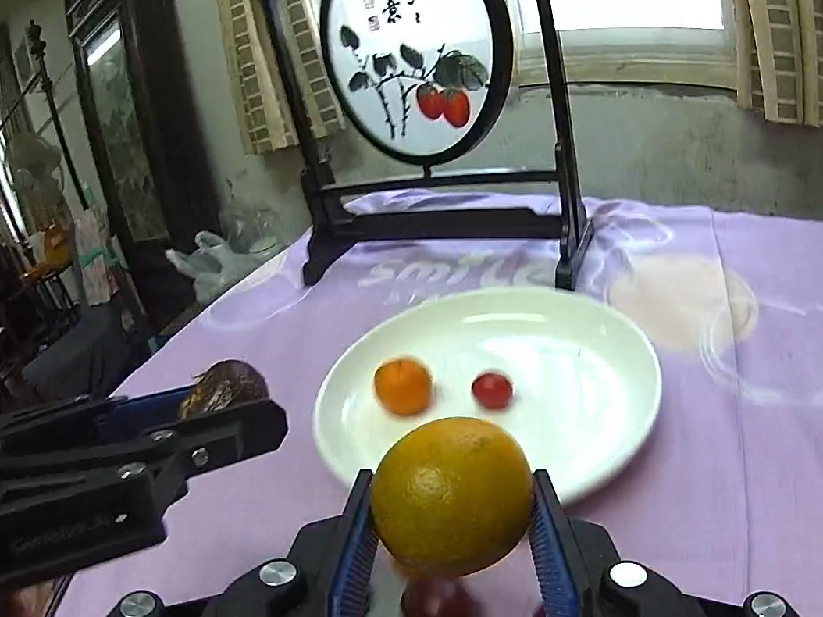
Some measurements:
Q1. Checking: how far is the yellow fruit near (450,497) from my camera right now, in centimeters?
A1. 10.0 cm

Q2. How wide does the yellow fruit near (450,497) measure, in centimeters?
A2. 3.7 cm

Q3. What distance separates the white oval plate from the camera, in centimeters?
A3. 37.7 cm

